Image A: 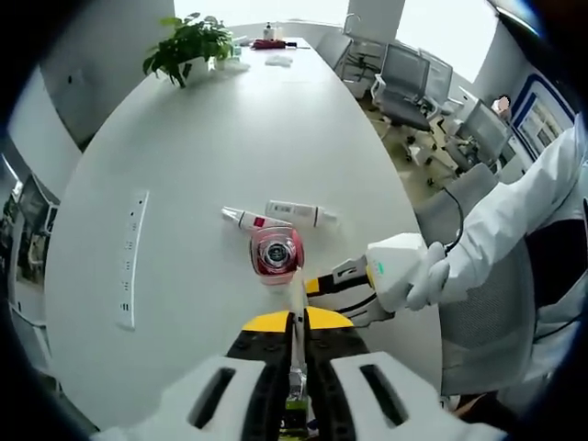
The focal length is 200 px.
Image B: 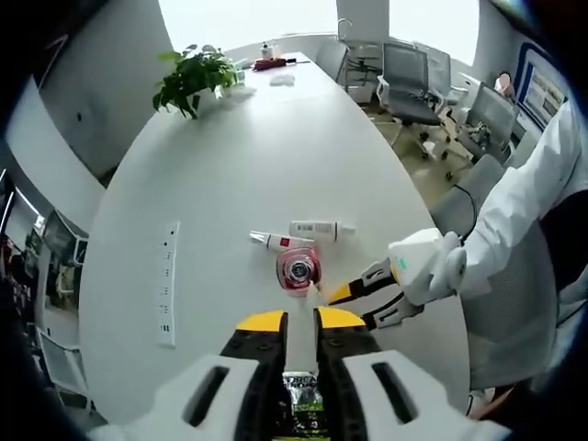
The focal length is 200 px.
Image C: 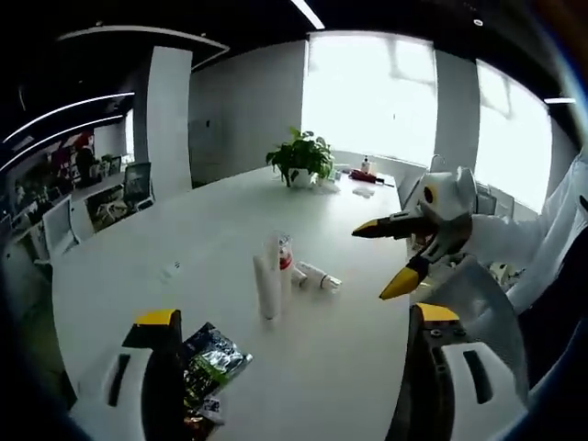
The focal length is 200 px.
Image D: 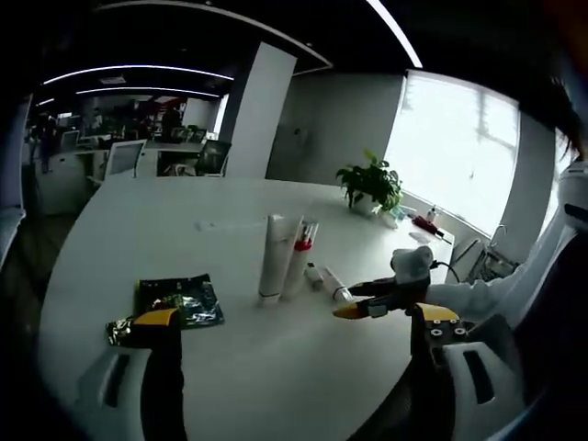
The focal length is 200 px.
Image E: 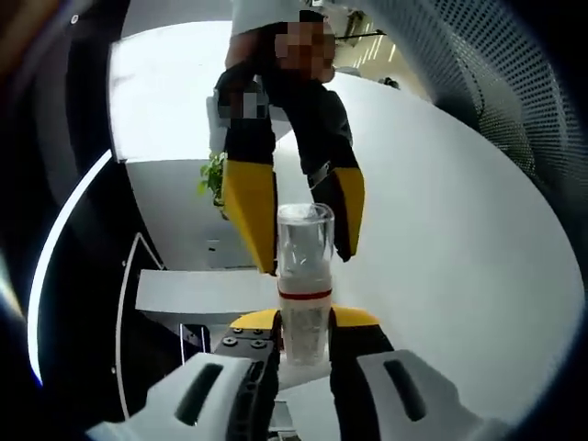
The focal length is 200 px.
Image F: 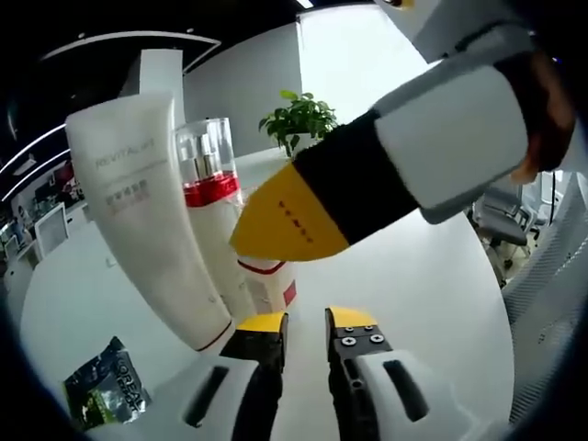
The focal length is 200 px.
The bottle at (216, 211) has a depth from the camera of 11 centimeters.
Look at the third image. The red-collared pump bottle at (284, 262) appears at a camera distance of 32 centimeters.
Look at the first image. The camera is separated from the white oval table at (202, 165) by 37 centimeters.
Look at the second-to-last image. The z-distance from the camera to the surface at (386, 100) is 19 centimeters.
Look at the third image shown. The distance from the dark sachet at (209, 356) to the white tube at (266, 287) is 18 centimeters.
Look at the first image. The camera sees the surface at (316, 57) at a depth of 78 centimeters.
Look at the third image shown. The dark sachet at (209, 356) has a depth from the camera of 25 centimeters.
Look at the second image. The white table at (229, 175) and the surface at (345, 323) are 47 centimeters apart.
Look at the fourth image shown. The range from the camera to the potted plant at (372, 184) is 99 centimeters.
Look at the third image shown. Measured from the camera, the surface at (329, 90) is 216 centimeters away.
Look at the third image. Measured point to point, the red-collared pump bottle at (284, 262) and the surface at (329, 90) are 262 centimeters apart.
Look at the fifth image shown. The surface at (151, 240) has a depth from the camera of 299 centimeters.
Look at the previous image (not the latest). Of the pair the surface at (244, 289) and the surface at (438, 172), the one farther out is the surface at (244, 289).
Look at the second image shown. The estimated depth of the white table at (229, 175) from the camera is 47 centimeters.
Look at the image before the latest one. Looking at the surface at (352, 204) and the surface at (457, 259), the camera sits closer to the surface at (352, 204).
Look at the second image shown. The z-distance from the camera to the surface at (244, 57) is 149 centimeters.
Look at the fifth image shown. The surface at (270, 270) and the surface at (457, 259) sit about 16 centimeters from each other.
